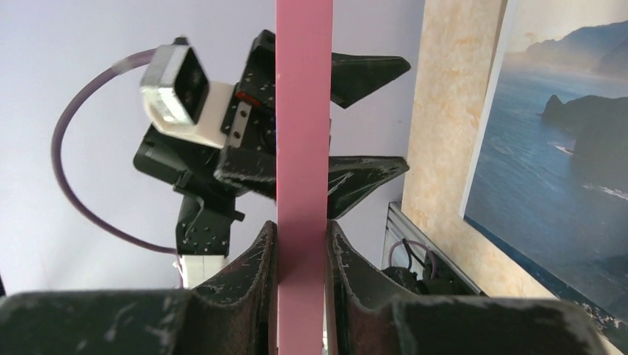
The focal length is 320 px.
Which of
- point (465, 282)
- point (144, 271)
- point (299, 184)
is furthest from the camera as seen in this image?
point (144, 271)

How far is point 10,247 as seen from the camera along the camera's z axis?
0.711 m

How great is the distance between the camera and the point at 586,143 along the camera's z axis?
0.333m

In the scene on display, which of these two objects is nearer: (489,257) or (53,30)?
(489,257)

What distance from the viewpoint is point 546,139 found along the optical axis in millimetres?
379

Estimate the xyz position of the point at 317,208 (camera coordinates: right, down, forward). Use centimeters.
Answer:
(0.1, 1.1, 12.1)

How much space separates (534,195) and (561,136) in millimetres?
80

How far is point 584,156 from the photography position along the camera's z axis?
33.4cm

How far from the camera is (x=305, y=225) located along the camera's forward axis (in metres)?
0.122

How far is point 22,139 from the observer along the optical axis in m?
0.640

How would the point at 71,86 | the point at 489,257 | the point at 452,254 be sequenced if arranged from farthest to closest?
the point at 71,86
the point at 452,254
the point at 489,257

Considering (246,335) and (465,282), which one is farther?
(465,282)

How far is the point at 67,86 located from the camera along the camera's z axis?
622 millimetres

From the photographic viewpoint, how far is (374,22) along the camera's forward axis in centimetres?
67.4

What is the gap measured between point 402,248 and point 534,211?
400 millimetres

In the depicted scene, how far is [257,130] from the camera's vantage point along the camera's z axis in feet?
0.848

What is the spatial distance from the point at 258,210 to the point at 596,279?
62.4 centimetres

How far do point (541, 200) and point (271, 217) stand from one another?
22.10 inches

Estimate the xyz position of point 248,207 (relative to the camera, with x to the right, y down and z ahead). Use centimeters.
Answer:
(-15.9, 6.7, 77.3)

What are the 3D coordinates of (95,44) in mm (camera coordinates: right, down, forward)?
(-420, -259, 606)

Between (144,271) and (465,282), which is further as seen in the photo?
(144,271)

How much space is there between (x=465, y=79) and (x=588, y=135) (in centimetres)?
22.8

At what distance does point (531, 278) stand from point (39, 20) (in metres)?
0.905
